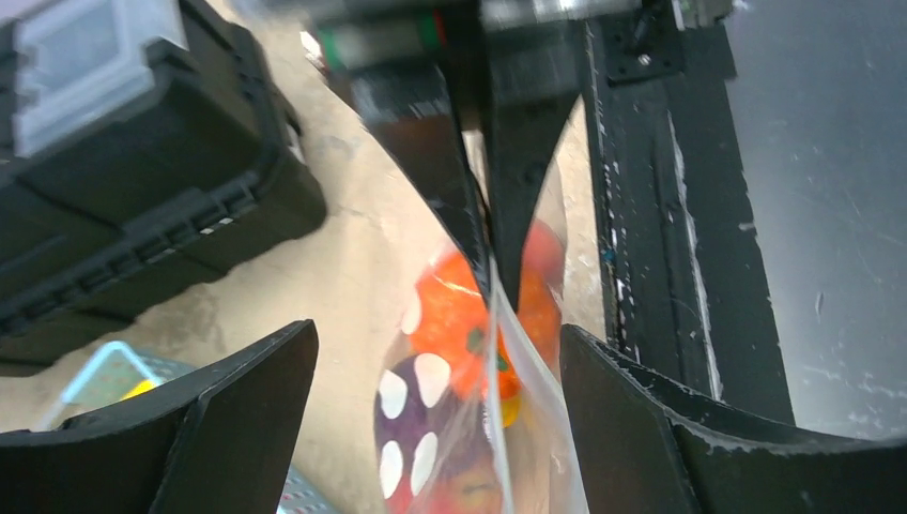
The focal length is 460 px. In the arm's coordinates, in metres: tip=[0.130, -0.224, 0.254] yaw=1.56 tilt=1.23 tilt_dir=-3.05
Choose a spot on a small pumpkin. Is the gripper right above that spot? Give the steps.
Small pumpkin: at (448, 334)
Spot straight below the gripper: (485, 368)
Offset right in the picture ~ -0.020 m
Offset up in the picture ~ 0.019 m
Picture right, in the arm's axes = (cos(yaw), sin(yaw)) = (cos(1.56), sin(1.56)) = (0.011, 1.000)
Picture up, in the arm's axes = (-sin(yaw), cos(yaw)) = (-1.000, 0.011)
Move = offset right * picture right + offset up * picture up = -0.020 * (0.011, 1.000) + 0.019 * (-1.000, 0.011) = (-0.019, -0.020) m
Target = tip + move = (0.130, -0.224) + (-0.019, -0.020) = (0.111, -0.244) m
Length of the move = sqrt((-0.019)**2 + (-0.020)**2) = 0.028 m
Lined up (within 0.02 m)? 0.028 >= 0.02, so no
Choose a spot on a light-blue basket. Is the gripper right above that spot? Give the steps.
Light-blue basket: at (118, 368)
Spot straight below the gripper: (485, 368)
Offset right in the picture ~ -0.352 m
Offset up in the picture ~ 0.023 m
Picture right, in the arm's axes = (cos(yaw), sin(yaw)) = (cos(1.56), sin(1.56)) = (0.011, 1.000)
Picture up, in the arm's axes = (-sin(yaw), cos(yaw)) = (-1.000, 0.011)
Move = offset right * picture right + offset up * picture up = -0.352 * (0.011, 1.000) + 0.023 * (-1.000, 0.011) = (-0.027, -0.352) m
Target = tip + move = (0.130, -0.224) + (-0.027, -0.352) = (0.103, -0.576) m
Length of the move = sqrt((-0.027)**2 + (-0.352)**2) = 0.353 m
Lined up (within 0.02 m)? 0.353 >= 0.02, so no
